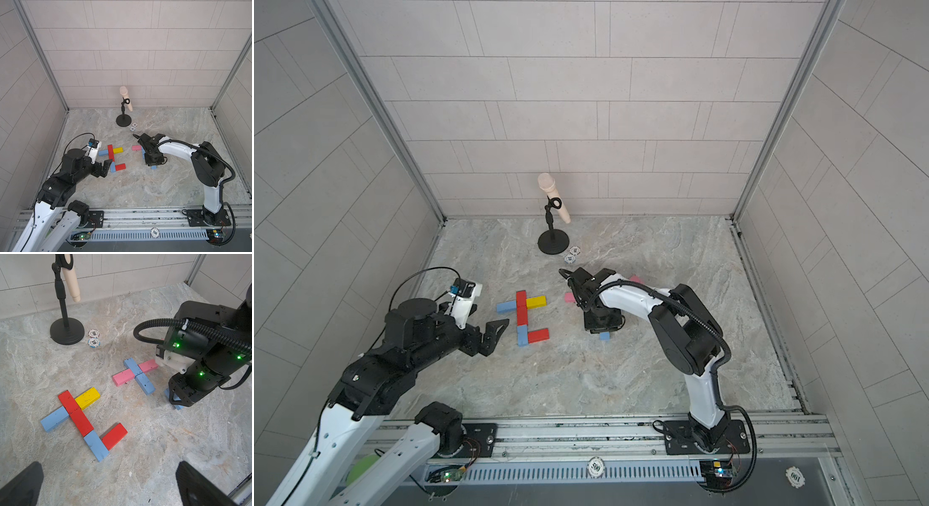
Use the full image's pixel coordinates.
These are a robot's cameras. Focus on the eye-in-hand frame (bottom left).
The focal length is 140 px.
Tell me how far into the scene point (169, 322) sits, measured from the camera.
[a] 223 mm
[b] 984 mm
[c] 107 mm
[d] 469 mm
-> a
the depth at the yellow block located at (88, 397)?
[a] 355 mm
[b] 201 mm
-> a
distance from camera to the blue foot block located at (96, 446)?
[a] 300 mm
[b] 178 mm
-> a
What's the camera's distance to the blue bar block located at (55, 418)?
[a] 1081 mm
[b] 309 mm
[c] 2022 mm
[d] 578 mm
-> b
